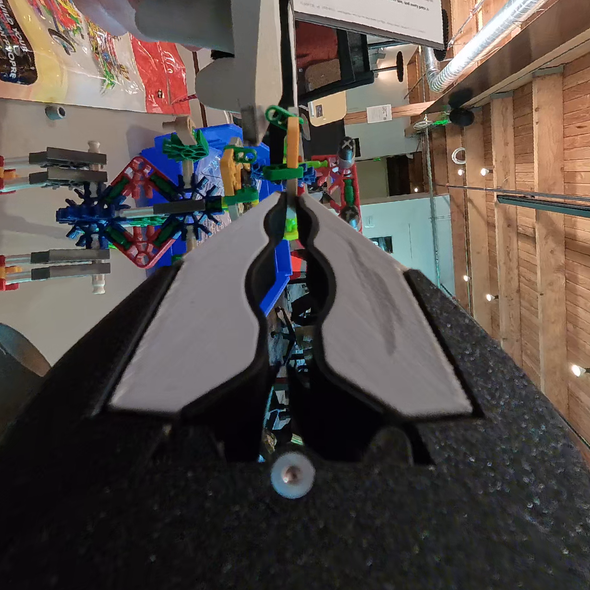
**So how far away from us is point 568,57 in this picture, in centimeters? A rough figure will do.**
approximately 344 cm

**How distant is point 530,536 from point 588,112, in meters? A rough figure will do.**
approximately 4.94 m

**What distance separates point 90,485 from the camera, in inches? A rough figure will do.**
approximately 2 in

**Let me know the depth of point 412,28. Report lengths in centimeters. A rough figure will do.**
approximately 45 cm

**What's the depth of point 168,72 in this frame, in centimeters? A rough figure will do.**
approximately 42 cm

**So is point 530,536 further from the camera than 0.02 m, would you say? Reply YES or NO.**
YES

